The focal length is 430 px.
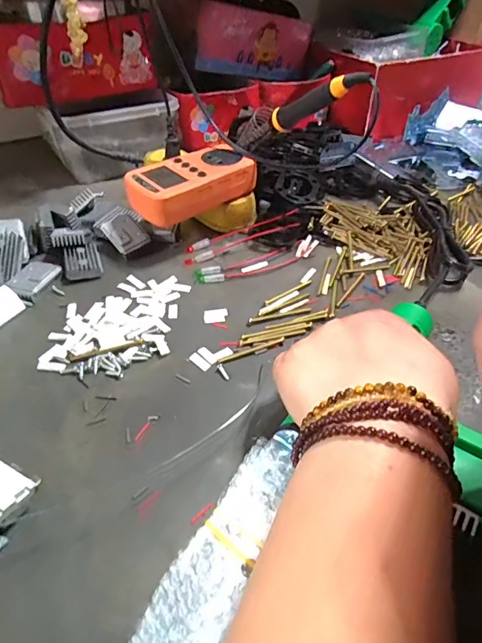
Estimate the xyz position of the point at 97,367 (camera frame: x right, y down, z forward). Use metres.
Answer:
(-0.108, 0.035, 0.327)

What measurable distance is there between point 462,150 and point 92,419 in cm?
62.4

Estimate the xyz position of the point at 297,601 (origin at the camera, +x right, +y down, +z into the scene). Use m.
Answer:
(0.017, 0.084, 0.131)

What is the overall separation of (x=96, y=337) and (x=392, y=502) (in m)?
0.267

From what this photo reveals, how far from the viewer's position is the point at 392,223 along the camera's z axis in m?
0.472

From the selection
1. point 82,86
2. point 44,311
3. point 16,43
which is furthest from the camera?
point 82,86

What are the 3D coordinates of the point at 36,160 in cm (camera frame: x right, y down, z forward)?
(-31.9, -25.2, 67.8)

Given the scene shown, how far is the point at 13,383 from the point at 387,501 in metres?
0.273

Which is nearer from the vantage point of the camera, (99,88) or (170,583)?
(170,583)

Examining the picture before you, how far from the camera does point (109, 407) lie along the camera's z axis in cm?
30.1

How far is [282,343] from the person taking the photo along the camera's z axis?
34.7 cm

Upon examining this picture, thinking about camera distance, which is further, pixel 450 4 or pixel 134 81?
pixel 450 4

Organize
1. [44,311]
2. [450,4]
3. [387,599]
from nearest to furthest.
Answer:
1. [387,599]
2. [44,311]
3. [450,4]

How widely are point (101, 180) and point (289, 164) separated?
25.3 cm

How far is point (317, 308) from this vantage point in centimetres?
38.1

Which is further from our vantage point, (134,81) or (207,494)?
(134,81)

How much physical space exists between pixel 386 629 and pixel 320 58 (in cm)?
80.3

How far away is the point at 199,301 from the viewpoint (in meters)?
0.390

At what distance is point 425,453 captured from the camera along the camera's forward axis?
162mm

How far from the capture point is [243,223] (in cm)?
46.6

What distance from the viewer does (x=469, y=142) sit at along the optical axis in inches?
25.03

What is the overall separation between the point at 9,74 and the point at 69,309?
0.355 meters

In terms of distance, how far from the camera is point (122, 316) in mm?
367
